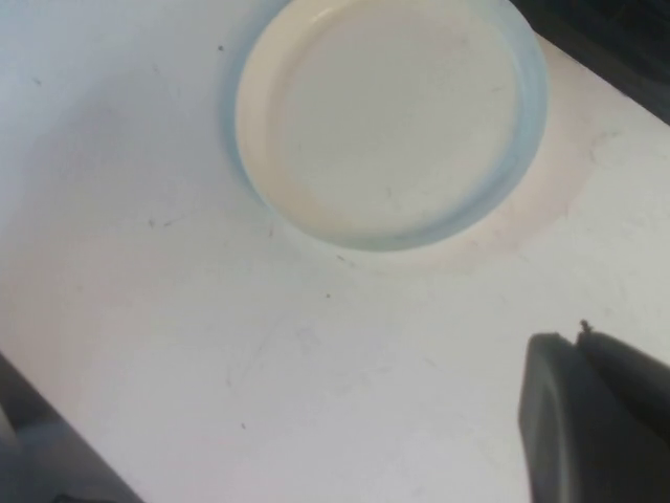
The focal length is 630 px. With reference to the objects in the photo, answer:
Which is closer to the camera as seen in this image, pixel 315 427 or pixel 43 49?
pixel 315 427

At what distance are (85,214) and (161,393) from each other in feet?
0.444

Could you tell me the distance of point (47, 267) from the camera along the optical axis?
17.06 inches

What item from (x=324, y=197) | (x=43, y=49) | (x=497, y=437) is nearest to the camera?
(x=497, y=437)

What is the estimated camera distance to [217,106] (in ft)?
1.434

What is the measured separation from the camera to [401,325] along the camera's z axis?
386 millimetres

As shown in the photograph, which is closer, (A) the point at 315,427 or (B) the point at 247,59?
(A) the point at 315,427

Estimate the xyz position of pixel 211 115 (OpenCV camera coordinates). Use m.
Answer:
(-0.079, -0.098, 0.436)

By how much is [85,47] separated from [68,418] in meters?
0.262

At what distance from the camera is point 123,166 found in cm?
43.9

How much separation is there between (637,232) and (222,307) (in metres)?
0.255

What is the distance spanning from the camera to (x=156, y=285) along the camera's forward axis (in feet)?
1.370

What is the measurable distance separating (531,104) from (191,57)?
0.766 feet

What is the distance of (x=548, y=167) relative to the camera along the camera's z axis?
15.38 inches

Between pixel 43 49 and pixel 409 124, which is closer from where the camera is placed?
pixel 409 124

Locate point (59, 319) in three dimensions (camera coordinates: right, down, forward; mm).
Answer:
(-178, 40, 424)

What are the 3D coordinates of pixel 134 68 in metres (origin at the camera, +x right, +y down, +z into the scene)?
(-0.137, -0.135, 0.454)

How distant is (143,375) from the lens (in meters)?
0.406

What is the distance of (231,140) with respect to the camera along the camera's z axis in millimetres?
432

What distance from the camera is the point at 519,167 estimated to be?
0.393 meters

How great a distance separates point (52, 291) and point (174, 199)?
0.102 meters

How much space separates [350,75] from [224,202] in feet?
0.392

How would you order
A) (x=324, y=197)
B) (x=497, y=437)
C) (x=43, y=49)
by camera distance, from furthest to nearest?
(x=43, y=49) → (x=324, y=197) → (x=497, y=437)
